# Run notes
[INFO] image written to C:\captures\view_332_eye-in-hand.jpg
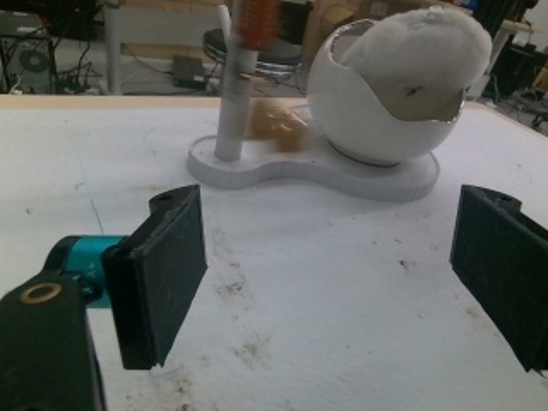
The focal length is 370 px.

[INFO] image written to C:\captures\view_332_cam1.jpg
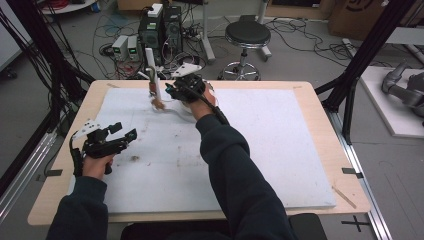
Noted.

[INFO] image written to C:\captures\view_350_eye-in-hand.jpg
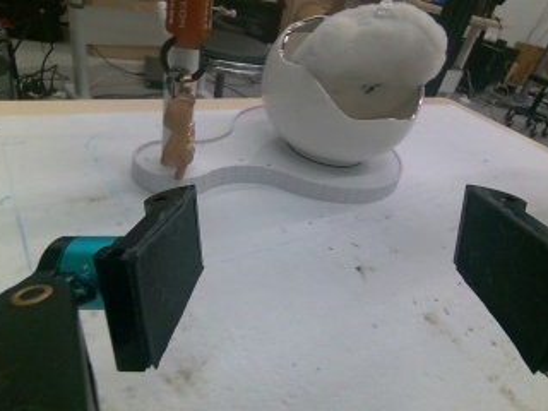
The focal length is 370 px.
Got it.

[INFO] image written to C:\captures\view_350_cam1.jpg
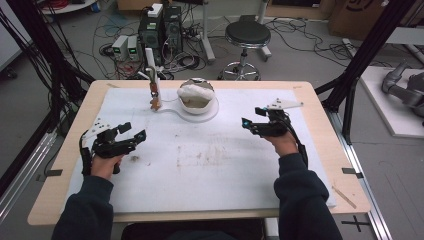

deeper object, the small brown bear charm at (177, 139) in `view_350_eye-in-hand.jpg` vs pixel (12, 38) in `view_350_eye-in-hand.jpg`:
Pixel (12, 38) in `view_350_eye-in-hand.jpg`
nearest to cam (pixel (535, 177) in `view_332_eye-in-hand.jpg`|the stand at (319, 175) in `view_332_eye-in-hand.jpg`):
The stand at (319, 175) in `view_332_eye-in-hand.jpg`
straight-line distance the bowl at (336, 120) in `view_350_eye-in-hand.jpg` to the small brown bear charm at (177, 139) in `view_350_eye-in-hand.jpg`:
11.4 centimeters
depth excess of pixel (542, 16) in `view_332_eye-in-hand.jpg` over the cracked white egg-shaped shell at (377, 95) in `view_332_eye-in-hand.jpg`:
290.9 centimeters
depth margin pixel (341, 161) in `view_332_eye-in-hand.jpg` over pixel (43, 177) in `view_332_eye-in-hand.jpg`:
7.7 centimeters
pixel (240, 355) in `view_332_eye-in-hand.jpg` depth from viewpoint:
17.2 centimeters
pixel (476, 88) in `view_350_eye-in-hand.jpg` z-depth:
355.9 centimeters
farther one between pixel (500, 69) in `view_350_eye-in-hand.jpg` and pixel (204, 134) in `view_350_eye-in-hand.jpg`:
Pixel (500, 69) in `view_350_eye-in-hand.jpg`
